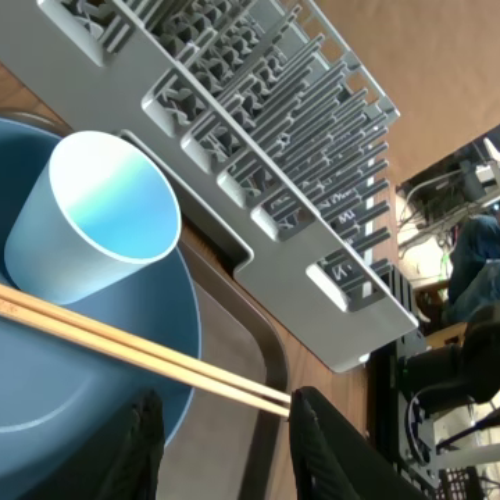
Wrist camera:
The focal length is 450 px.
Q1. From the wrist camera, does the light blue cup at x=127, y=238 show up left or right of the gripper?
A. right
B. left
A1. B

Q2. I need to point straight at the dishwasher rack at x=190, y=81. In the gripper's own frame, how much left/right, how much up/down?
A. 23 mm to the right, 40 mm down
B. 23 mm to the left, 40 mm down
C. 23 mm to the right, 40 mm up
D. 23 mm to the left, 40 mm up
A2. D

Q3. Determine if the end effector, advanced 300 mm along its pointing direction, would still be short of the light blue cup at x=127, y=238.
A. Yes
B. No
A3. B

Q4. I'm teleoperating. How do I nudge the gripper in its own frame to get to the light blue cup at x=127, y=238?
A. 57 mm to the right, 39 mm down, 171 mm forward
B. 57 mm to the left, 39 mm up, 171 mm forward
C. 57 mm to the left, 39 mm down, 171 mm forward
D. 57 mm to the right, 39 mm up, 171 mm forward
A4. C

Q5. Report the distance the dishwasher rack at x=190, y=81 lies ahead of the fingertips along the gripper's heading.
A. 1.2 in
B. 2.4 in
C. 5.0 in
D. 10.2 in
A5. D

